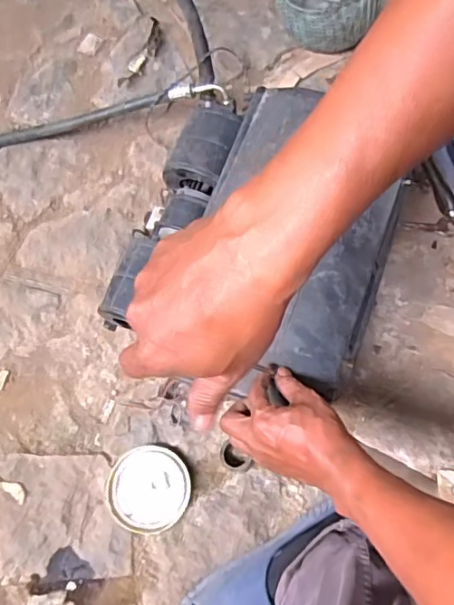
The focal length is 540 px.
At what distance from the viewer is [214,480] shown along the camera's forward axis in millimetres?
745

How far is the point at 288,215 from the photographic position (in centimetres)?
25.2

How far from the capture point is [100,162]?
2.871 ft

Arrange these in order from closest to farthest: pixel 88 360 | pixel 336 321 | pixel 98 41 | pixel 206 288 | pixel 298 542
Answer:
pixel 206 288
pixel 336 321
pixel 298 542
pixel 88 360
pixel 98 41

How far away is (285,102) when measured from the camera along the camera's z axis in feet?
2.24

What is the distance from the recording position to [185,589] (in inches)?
28.01

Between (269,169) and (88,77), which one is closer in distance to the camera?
(269,169)

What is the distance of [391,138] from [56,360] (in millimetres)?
681

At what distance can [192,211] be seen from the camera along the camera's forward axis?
716 mm

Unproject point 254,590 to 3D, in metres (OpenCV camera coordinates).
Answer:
(0.033, 0.313, 0.624)

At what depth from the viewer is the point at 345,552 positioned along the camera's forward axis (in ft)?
1.82

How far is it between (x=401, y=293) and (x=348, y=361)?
7.95 inches

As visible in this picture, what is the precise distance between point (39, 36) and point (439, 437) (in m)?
0.91

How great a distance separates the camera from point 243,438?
20.95 inches

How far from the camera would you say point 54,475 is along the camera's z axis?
0.76m

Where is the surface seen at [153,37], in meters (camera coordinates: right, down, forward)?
(-0.121, -0.448, 0.897)

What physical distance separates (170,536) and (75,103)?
68.0cm

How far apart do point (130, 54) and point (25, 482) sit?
68.8 centimetres

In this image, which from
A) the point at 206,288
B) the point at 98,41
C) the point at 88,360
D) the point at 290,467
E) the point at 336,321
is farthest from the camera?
the point at 98,41

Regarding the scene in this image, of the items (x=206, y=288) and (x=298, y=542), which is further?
(x=298, y=542)

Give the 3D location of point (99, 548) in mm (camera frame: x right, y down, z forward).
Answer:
(-159, 311, 743)

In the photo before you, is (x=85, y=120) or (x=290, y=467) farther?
(x=85, y=120)

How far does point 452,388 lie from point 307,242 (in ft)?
1.85
